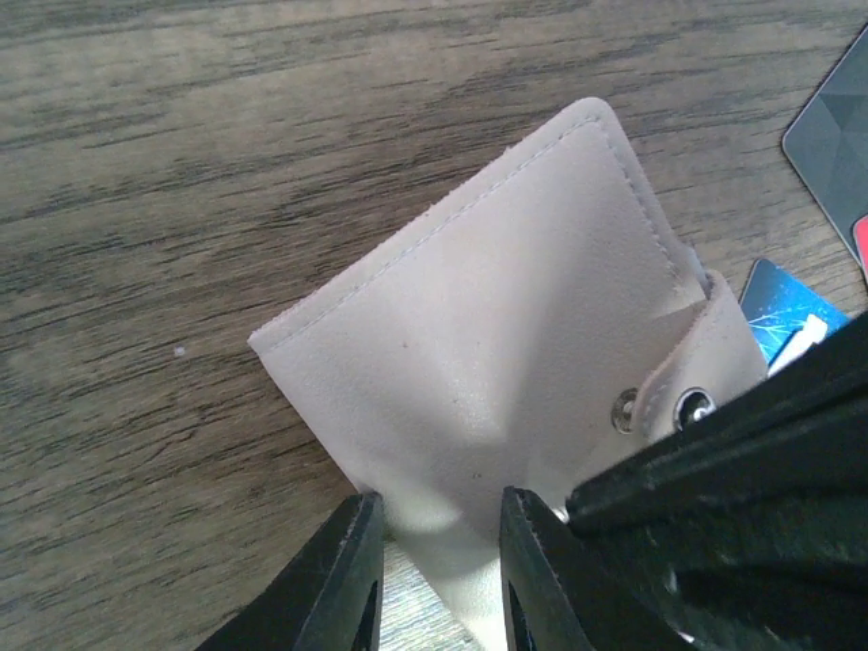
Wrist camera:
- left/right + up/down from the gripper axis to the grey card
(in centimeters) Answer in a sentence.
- Go 10.3 cm right and 5.9 cm up.
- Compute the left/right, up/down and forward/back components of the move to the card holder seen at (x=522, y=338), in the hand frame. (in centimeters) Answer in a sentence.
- That's 1.3 cm right, 3.3 cm up and 0.9 cm forward.
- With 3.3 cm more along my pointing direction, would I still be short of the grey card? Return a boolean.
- true
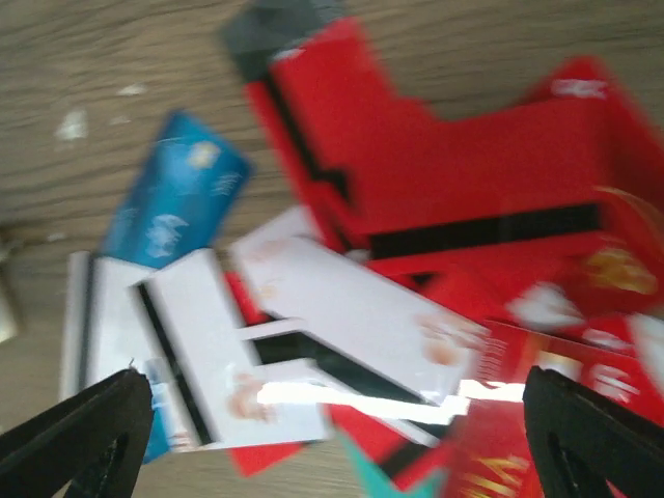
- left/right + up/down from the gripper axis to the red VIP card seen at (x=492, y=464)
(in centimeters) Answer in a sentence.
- Go 6.0 cm right and 6.9 cm down.
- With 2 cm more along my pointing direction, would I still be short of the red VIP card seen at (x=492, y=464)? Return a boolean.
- true
